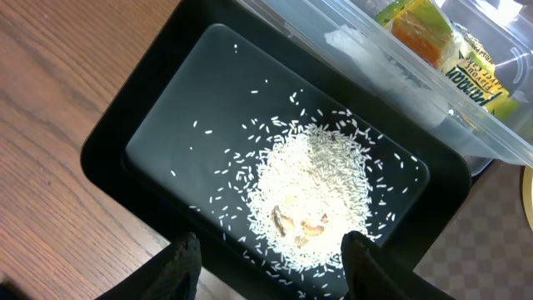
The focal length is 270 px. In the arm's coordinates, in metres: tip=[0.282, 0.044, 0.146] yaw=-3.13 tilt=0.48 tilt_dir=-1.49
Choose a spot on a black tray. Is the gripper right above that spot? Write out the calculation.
Black tray: at (158, 199)
Where the gripper would land: (272, 192)
Error right in the picture ≈ -0.107 m
Error up in the picture ≈ -0.010 m
Picture right, in the arm's axes = (cos(yaw), sin(yaw)) = (cos(-3.13), sin(-3.13)) = (-1.000, -0.012)
Picture up, in the arm's axes = (-sin(yaw), cos(yaw)) = (0.012, -1.000)
Move = error right × picture right + error up × picture up = -0.107 × (-1.000, -0.012) + (-0.010) × (0.012, -1.000) = (0.107, 0.011) m
Target = tip + move = (0.282, 0.044) + (0.107, 0.011) = (0.389, 0.055) m
Distance to move = √(0.107² + 0.011²) = 0.108 m
Lined up (within 0.02 m)? 0.108 ≥ 0.02, so no
